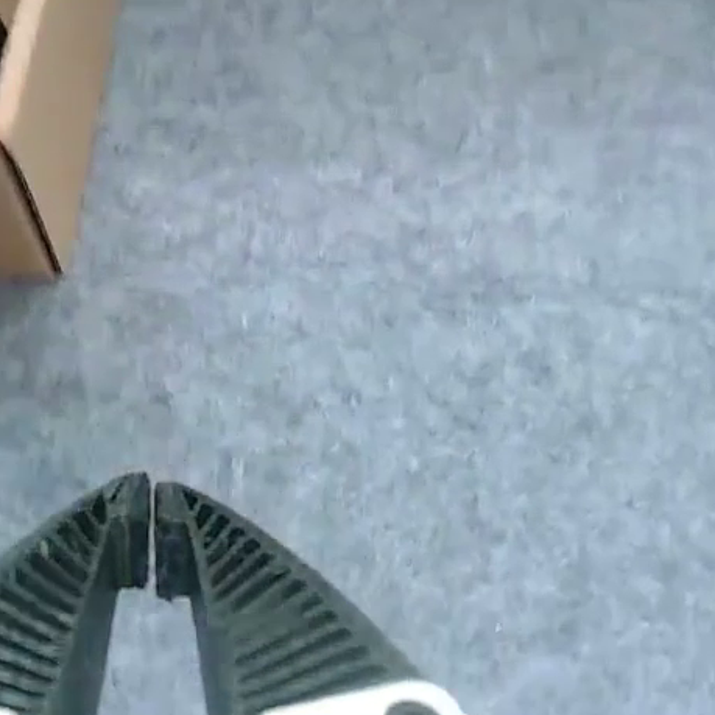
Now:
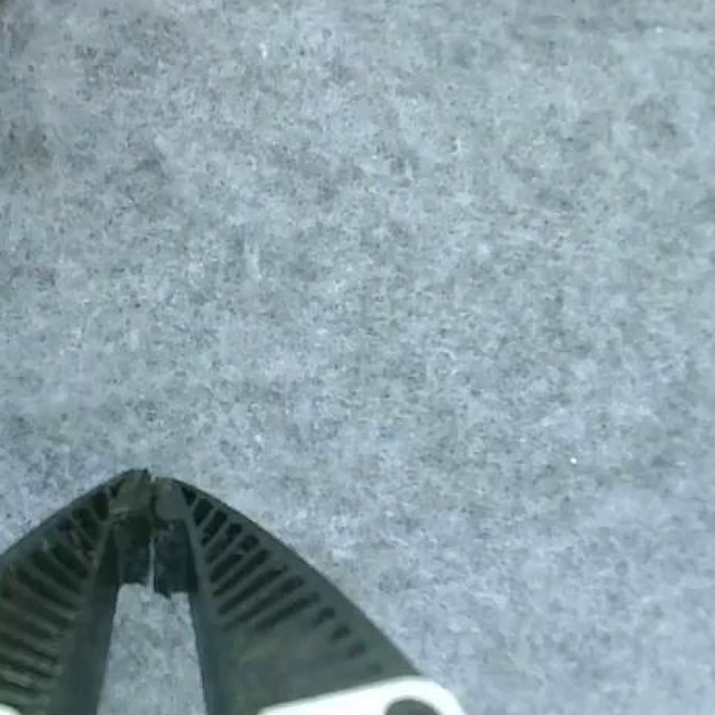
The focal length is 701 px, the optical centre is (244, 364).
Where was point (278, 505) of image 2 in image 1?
hidden
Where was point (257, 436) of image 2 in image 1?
hidden
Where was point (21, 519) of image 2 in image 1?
hidden
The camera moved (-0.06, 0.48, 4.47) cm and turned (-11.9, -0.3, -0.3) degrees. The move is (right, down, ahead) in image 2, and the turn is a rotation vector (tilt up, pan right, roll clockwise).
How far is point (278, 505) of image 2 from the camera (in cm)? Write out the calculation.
In image 1: hidden, so can't triangulate
Estimated depth: about 13.8 cm
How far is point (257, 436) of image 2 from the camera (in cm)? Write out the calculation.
In image 1: hidden, so can't triangulate
Estimated depth: about 14.0 cm
